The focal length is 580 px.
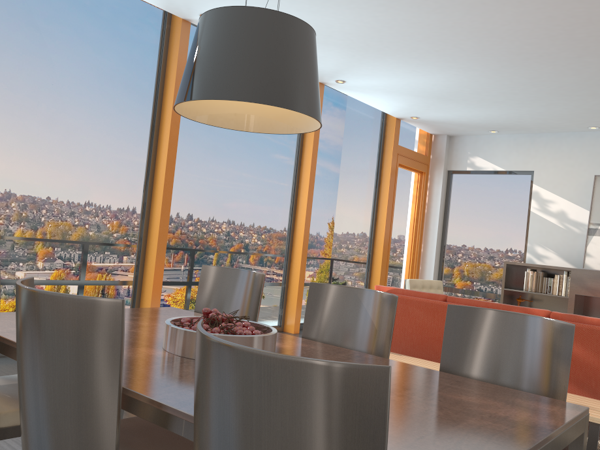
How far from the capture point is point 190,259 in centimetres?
604

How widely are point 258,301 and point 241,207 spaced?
365 cm

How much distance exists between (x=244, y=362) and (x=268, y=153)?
597 centimetres

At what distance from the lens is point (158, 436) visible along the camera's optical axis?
1880 millimetres

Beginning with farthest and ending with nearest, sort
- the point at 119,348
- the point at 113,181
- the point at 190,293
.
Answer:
the point at 190,293 > the point at 113,181 > the point at 119,348

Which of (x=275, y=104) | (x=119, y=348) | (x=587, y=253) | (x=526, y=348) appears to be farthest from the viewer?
(x=587, y=253)

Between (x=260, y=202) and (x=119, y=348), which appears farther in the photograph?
(x=260, y=202)

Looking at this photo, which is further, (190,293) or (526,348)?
(190,293)

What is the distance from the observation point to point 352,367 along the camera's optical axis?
0.96 metres

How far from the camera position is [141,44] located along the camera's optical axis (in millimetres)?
5394

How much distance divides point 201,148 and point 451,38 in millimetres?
2689

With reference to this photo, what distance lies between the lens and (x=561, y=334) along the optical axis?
2109mm

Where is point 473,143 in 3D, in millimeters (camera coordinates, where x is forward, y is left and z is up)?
(9492, -2823, 1333)

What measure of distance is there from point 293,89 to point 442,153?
8061 mm

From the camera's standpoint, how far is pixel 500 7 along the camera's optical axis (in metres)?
4.59

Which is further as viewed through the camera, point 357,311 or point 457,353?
point 357,311

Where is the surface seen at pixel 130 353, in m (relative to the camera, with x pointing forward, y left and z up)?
(1.99, 0.59, -0.44)

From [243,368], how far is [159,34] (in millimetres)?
5149

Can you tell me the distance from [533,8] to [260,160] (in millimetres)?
3323

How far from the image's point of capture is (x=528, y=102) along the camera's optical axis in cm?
720

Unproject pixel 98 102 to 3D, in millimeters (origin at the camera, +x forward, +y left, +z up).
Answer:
(5091, 1779, 1080)

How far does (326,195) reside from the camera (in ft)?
25.7

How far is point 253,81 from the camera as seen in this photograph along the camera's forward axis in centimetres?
195
